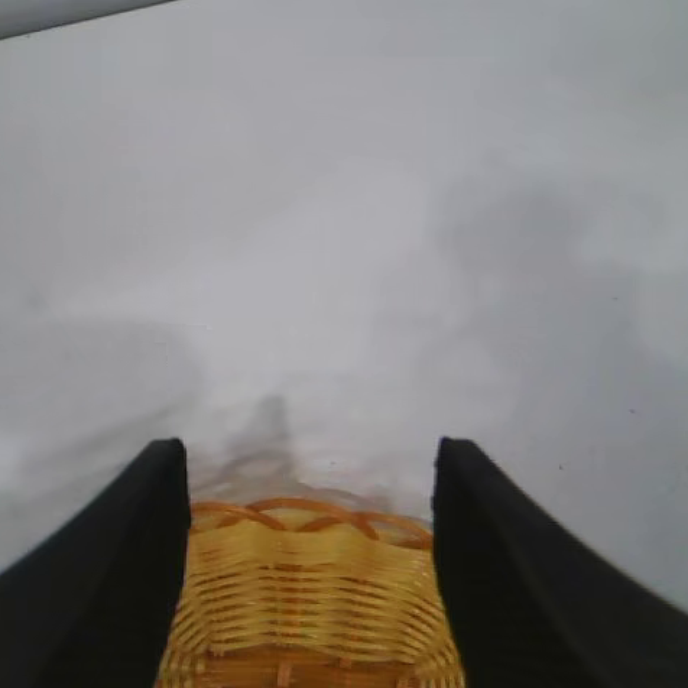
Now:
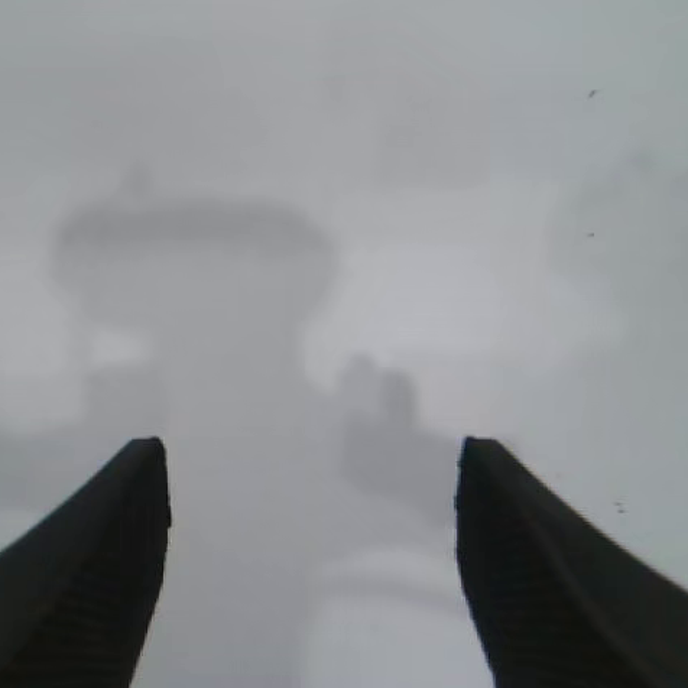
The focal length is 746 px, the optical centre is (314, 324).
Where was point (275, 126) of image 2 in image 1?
out of view
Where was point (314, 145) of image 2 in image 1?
out of view
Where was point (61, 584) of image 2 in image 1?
on the gripper
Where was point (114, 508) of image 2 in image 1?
on the gripper
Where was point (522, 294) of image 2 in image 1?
out of view
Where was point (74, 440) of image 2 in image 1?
out of view
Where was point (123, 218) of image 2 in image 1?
out of view
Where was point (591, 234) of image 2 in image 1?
out of view
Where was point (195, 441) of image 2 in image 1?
out of view
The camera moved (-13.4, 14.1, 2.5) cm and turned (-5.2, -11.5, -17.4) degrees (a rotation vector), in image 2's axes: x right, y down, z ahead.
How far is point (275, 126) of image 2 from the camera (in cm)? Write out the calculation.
In image 1: out of view, so can't triangulate
Depth ~ 22.0 cm
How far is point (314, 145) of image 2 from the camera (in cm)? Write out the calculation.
In image 1: out of view, so can't triangulate
Depth ~ 22.0 cm
